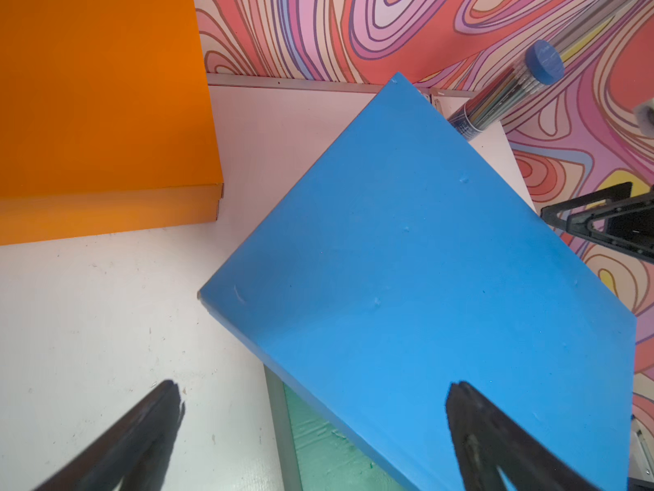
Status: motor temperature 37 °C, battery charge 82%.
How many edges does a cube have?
A cube has 12 edges.
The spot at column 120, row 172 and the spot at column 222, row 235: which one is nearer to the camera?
the spot at column 120, row 172
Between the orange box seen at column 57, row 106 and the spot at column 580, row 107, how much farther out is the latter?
0.403 m
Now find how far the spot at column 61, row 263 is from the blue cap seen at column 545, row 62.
0.712 m
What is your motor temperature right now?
My motor temperature is 37 °C.
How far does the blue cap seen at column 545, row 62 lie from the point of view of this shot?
0.437 m
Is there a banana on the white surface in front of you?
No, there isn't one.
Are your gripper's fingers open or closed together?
My gripper's fingers are open, with a gap between them.
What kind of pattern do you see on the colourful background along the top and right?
It has a pattern of swirling, curvy lines and loops in many colours.
